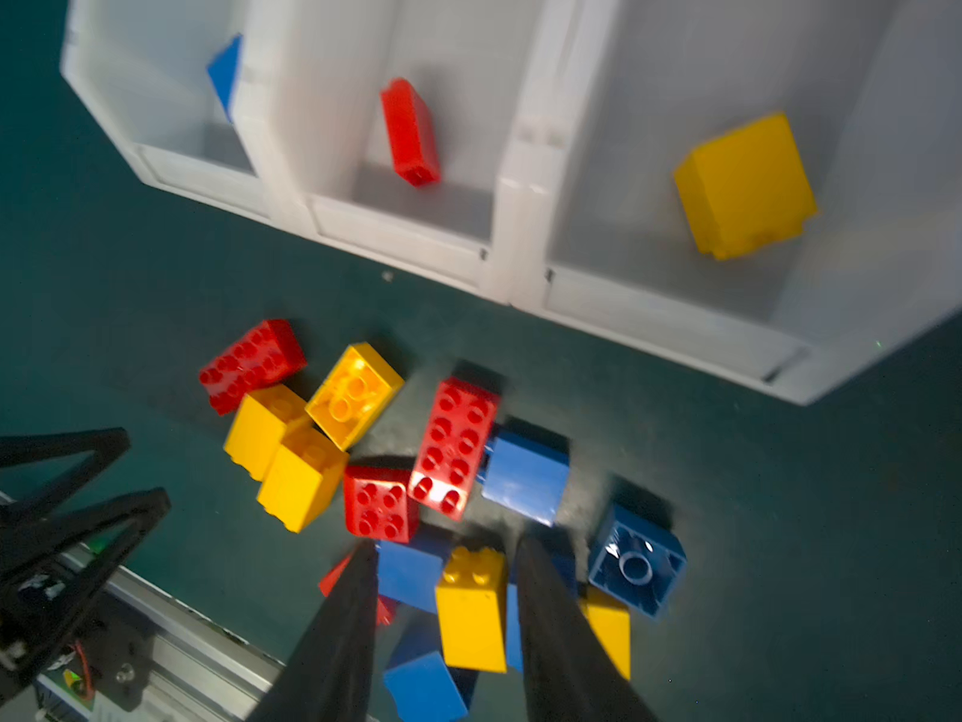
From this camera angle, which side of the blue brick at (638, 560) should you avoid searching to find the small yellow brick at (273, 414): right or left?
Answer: right
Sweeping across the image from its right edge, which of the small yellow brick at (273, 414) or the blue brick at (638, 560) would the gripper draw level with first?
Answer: the blue brick
